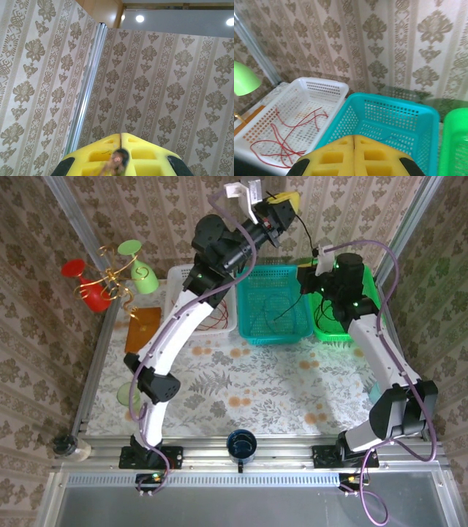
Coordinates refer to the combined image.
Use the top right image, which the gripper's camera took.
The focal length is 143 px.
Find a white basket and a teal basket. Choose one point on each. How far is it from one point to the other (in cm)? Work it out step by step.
White basket: at (325, 82), depth ≈ 56.0 cm
Teal basket: at (395, 104), depth ≈ 42.4 cm
Offset in the image plane ≈ 24.2 cm
Depth offset = 56.0 − 42.4 = 13.6 cm
Total distance = √(offset in the image plane² + depth offset²) = √(24.2² + 13.6²) = 27.8 cm
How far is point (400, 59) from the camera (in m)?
0.402
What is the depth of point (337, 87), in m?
0.540
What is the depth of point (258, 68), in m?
0.765
